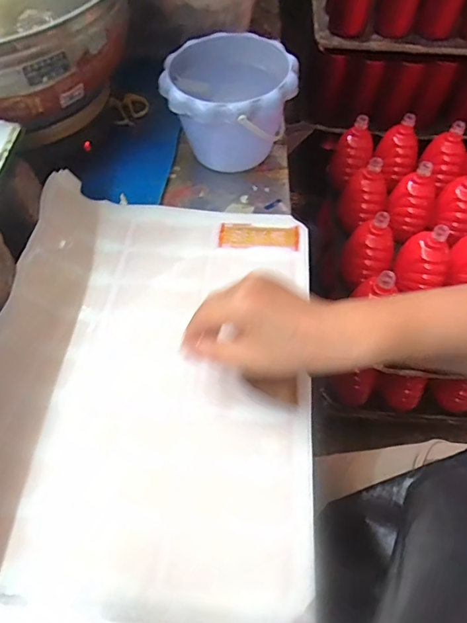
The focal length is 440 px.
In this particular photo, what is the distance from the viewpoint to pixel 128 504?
0.36 metres

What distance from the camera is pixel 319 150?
1198mm

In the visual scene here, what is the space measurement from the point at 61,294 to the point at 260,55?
1.224ft

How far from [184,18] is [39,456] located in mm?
618

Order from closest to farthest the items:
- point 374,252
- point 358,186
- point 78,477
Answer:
point 78,477 → point 374,252 → point 358,186

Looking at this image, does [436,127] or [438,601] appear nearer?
[438,601]

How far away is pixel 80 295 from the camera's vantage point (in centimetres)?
46.9

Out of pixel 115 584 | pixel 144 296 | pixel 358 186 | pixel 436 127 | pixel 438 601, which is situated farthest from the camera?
pixel 436 127

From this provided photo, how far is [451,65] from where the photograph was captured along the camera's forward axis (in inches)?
40.50

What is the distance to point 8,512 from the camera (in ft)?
1.17

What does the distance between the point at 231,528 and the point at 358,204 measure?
0.73 m

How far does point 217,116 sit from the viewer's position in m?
0.47

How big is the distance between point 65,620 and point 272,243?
393 mm

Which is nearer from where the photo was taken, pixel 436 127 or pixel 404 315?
pixel 404 315

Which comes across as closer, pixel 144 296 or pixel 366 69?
pixel 144 296

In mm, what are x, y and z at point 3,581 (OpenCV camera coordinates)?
(-174, 204, 333)

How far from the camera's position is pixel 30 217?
1.436ft

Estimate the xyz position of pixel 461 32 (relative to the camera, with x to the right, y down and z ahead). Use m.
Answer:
(0.666, -0.815, 1.284)

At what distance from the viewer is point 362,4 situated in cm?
102.6

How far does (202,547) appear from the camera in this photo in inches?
13.74

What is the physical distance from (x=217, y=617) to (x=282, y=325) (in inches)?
8.67

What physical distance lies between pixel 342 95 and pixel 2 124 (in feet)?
3.27

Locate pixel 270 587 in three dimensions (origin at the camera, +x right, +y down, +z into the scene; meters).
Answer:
(0.028, 0.208, 0.330)
